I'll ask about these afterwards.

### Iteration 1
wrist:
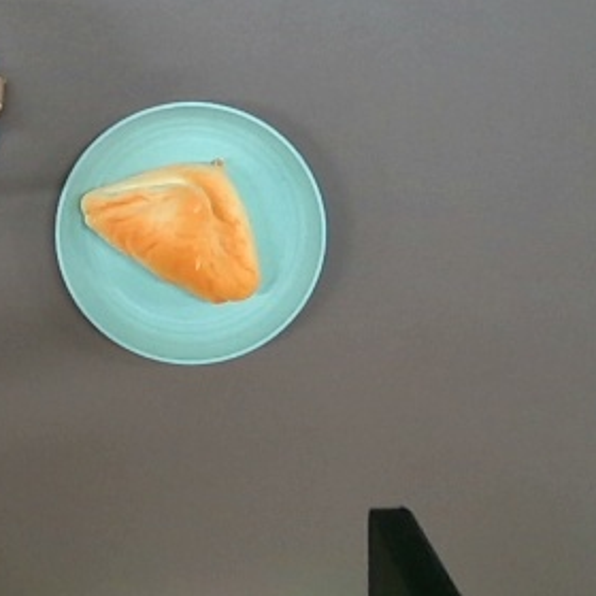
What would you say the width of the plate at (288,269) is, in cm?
Maybe 20.1 centimeters.

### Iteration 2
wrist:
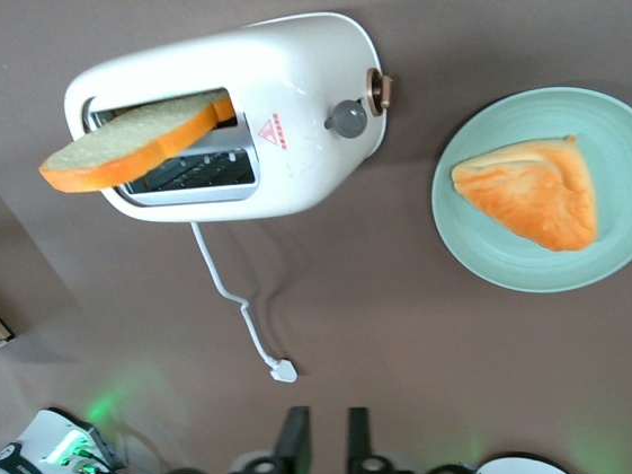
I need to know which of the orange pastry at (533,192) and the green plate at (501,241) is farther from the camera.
That would be the green plate.
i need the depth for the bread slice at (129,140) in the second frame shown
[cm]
The bread slice at (129,140) in the second frame shown sits about 28.1 centimeters away.
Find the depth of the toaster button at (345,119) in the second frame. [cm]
Around 28.1 centimeters.
